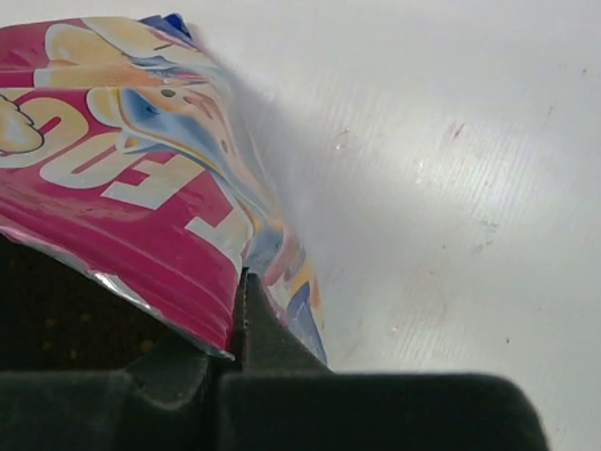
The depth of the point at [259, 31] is 401 millimetres.
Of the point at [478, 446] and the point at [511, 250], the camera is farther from the point at [511, 250].
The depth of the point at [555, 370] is 420 millimetres.
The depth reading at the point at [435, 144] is 404 millimetres.
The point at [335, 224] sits 415 millimetres from the camera.
